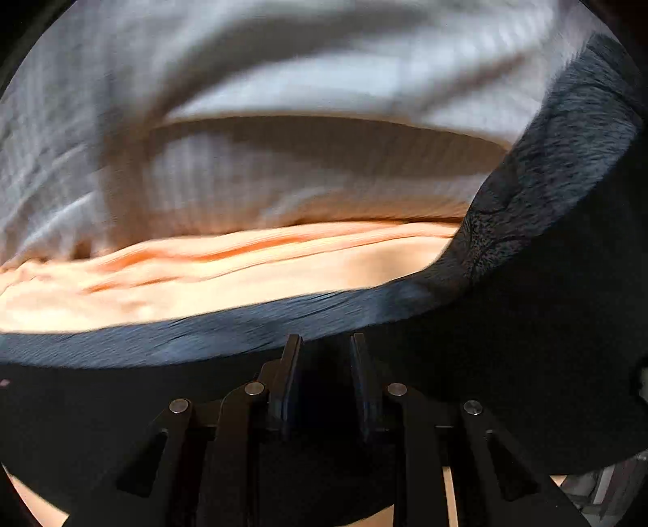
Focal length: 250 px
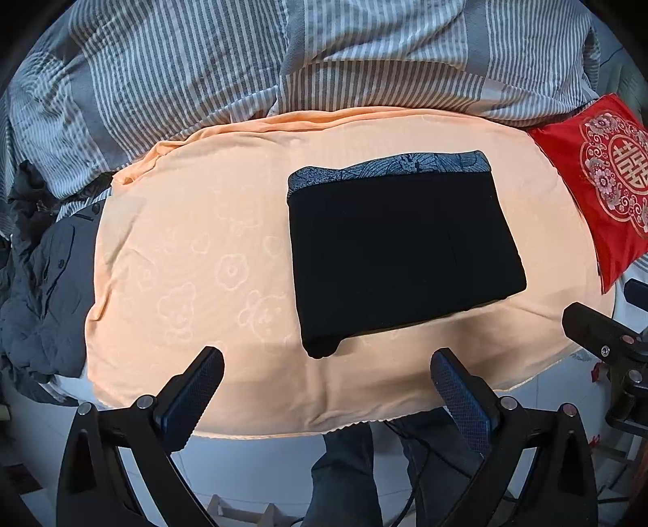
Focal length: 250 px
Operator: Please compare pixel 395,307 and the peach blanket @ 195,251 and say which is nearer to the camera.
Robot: Pixel 395,307.
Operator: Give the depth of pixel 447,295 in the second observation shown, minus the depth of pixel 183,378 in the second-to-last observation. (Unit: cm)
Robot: 12 cm.
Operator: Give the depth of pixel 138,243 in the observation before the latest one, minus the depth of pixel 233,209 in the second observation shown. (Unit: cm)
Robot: -15 cm.
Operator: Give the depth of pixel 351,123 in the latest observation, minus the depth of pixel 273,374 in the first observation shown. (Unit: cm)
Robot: 29 cm.
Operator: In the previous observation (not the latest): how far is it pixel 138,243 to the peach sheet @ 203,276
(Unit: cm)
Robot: 8 cm.
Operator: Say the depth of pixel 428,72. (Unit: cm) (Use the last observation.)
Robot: 30 cm.
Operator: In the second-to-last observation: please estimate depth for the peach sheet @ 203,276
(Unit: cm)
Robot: 19 cm.
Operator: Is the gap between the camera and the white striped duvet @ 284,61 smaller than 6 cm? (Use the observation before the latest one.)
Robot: No.
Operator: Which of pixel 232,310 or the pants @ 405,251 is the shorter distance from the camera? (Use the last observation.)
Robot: The pants @ 405,251.
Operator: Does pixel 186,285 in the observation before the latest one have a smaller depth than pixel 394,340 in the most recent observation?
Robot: Yes.
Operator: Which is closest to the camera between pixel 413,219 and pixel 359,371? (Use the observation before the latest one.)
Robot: Pixel 359,371.
